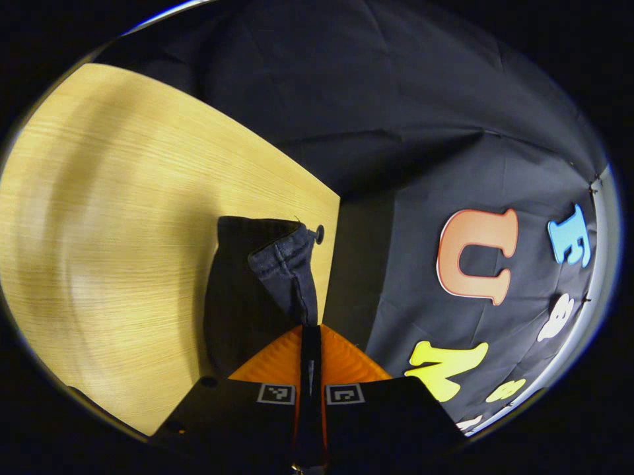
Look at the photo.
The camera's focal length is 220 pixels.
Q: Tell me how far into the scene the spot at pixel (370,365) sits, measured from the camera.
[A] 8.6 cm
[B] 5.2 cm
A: [A] 8.6 cm
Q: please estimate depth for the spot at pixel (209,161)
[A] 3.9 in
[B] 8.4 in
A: [B] 8.4 in
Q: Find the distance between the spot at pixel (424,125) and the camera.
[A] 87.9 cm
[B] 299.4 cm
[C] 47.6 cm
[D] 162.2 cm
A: [C] 47.6 cm
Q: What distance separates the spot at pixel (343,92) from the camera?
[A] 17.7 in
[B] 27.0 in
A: [A] 17.7 in
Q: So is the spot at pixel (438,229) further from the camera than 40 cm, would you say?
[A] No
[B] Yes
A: [B] Yes
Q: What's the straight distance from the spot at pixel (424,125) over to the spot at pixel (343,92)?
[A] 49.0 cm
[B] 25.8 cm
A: [B] 25.8 cm
